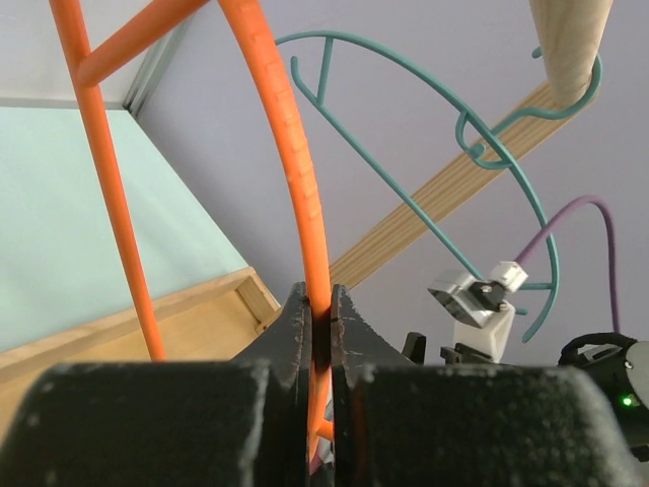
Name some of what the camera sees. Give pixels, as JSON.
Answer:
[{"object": "wooden rod", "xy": [570, 42]}, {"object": "teal hanger", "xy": [406, 193]}, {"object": "orange hanger", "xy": [297, 172]}]

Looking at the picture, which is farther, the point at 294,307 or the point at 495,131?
the point at 495,131

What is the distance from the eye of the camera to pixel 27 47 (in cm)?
57.1

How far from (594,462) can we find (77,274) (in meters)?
0.627

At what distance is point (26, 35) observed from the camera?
558 millimetres

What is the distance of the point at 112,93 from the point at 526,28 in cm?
71.8

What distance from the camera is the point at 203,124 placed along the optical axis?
77.9cm

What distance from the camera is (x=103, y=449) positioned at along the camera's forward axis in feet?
0.100

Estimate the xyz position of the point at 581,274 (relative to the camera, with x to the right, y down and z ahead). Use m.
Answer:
(0.370, 0.040, 0.574)

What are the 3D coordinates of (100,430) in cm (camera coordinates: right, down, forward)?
(-1.8, 1.5, 3.1)

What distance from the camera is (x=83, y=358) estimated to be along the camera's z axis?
47.0cm

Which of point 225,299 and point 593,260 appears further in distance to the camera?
point 225,299

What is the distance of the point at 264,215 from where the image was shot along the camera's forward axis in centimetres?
78.0

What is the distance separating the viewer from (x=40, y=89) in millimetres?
638

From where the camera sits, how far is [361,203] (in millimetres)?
692

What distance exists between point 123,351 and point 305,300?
47.7 cm

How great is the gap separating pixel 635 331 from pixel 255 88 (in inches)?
28.38
